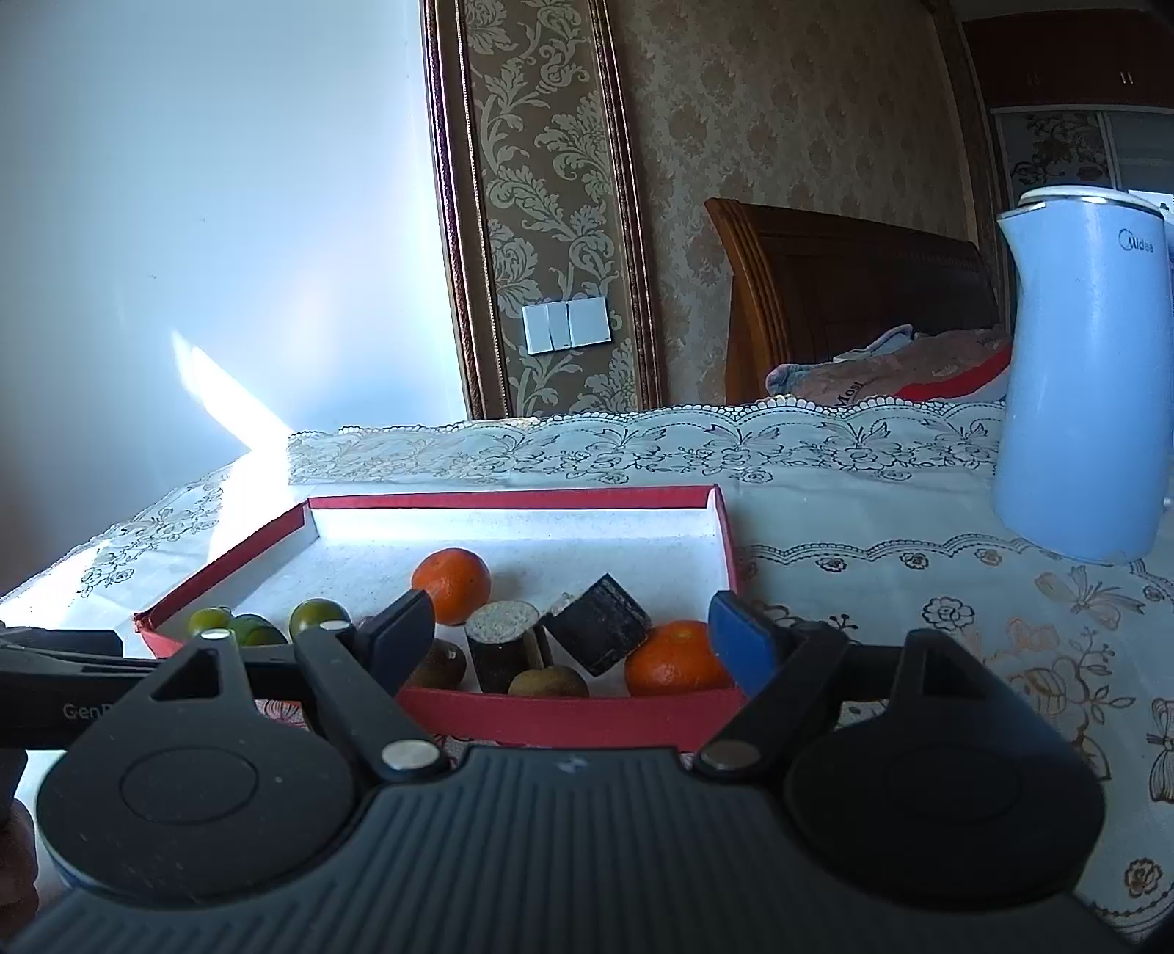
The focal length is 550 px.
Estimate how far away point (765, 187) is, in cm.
123.9
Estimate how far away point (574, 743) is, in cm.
18.6
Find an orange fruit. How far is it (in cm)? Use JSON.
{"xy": [454, 574], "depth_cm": 27.4}
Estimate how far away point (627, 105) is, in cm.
97.8
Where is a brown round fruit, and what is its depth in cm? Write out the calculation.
Position in the image: (556, 680)
Edges: (511, 681), (584, 681)
Size in pixels = 584 - 511 = 73 px
Actual size ≈ 2.8 cm
Distance = focal length * actual size / size in pixels = 550 * 2.8 / 73 = 21.1 cm
